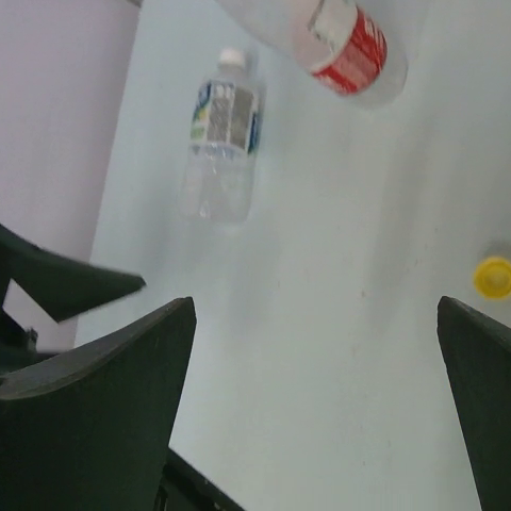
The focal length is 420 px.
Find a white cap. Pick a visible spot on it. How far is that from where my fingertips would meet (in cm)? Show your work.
Where the fingertips would meet: at (315, 305), depth ≈ 14.9 cm
White cap: at (230, 58), depth ≈ 47.8 cm
Ahead = object depth − fingertip depth = 47.8 − 14.9 = 32.9 cm
Right of the fingertips ≈ -10.1 cm
Down from the fingertips ≈ -24.8 cm
Total distance = √(ahead² + right² + down²) = √(32.9² + (-10.1)² + (-24.8)²) = 42.4 cm
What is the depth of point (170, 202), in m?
0.59
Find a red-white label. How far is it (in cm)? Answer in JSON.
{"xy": [358, 64], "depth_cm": 32.4}
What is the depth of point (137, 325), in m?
0.12
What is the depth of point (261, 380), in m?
0.44
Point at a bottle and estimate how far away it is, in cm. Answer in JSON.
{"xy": [225, 125], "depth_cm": 45.0}
